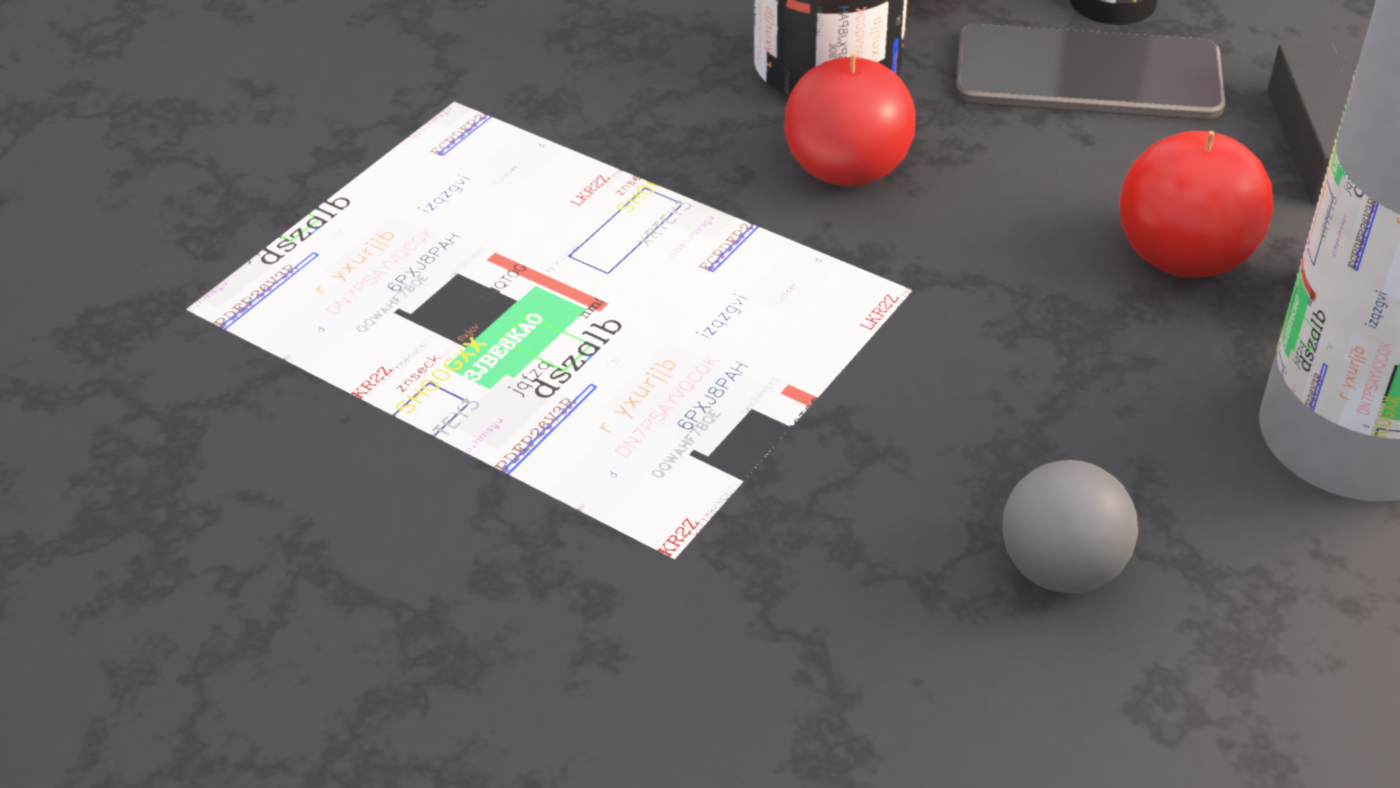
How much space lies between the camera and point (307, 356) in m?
0.886

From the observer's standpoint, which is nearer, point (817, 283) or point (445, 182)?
point (817, 283)

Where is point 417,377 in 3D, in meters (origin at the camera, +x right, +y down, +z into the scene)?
(-0.136, -0.008, 0.874)

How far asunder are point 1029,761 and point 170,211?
0.540m

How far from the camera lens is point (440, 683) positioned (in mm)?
745

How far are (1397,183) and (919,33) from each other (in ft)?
1.384

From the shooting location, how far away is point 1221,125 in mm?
1007

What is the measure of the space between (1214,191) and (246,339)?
0.475m

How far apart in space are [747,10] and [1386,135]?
48.4cm

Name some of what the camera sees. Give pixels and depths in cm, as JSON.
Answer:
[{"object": "ball", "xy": [1070, 526], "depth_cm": 73.6}]

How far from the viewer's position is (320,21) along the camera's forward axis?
3.594ft

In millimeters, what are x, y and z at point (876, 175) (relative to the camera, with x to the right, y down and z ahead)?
(92, -114, 951)

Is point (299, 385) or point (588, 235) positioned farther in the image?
point (588, 235)

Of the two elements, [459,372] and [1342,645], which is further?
[459,372]

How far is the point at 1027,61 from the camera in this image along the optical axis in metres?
1.040

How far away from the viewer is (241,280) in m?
0.927

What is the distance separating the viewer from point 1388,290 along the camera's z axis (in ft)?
2.397

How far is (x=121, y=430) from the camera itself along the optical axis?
852 millimetres
